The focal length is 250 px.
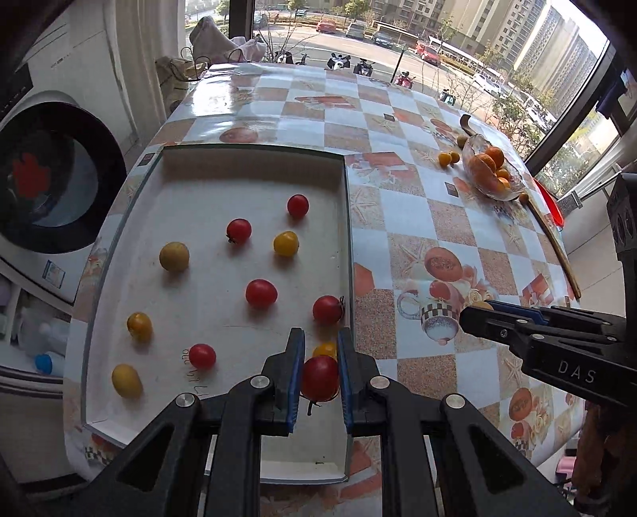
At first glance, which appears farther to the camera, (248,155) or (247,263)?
(248,155)

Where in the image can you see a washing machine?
(59, 179)

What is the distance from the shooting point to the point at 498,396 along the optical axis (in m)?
0.19

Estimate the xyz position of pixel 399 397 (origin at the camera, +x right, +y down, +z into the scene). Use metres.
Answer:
(0.026, 0.041, 0.070)

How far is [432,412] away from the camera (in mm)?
67

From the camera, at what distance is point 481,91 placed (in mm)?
2103

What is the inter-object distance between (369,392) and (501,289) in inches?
10.71

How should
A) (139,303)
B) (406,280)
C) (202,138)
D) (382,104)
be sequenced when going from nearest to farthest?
1. (139,303)
2. (406,280)
3. (202,138)
4. (382,104)

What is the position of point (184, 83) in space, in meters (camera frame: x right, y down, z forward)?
(-0.547, -0.760, 0.652)

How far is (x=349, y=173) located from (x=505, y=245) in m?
0.25

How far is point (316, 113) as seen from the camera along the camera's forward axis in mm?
327

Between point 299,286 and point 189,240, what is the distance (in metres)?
0.11

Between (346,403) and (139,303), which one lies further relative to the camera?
(139,303)

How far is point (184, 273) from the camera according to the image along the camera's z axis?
0.19 metres

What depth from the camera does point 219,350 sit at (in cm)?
17.1

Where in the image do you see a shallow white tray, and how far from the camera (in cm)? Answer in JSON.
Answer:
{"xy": [198, 167], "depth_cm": 23.9}

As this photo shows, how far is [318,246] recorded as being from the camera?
225 millimetres

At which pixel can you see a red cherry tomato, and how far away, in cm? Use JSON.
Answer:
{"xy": [319, 377], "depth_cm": 11.2}

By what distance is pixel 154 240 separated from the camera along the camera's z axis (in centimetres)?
19.9

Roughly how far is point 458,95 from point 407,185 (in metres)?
3.54
